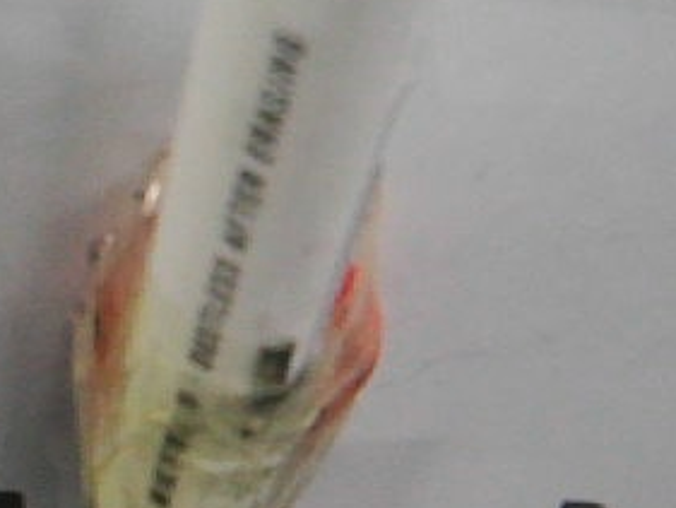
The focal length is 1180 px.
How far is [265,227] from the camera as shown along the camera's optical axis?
0.276ft

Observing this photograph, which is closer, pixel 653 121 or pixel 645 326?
pixel 653 121

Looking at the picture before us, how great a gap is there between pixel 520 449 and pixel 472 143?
51 millimetres

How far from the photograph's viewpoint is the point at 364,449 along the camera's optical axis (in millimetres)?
146

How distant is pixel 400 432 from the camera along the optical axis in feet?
0.475

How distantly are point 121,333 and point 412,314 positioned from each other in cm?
4.1

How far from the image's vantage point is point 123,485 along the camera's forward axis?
0.343 ft

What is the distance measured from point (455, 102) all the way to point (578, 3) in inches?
0.56

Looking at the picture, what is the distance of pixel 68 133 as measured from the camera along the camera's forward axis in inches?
4.19

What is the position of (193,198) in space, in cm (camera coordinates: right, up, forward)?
(-1.0, 0.4, 8.5)

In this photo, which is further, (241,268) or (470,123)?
(470,123)

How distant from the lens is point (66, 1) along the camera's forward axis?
9.8 centimetres

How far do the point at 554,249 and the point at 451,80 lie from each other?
0.027 meters

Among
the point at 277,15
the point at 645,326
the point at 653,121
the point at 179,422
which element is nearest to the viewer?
the point at 277,15

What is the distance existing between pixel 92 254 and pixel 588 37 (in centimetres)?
5.2

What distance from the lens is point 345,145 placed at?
8.2 cm

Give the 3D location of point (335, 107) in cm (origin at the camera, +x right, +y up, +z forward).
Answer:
(0.0, 1.0, 7.9)

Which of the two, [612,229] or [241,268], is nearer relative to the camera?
[241,268]

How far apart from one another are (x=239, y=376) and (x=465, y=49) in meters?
0.039

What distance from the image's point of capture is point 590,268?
0.133 meters

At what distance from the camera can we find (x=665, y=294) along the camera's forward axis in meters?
0.139

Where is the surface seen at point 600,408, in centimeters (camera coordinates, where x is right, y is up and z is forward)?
(3.3, -1.9, 15.0)

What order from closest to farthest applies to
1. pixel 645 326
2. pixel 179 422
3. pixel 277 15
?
pixel 277 15 → pixel 179 422 → pixel 645 326
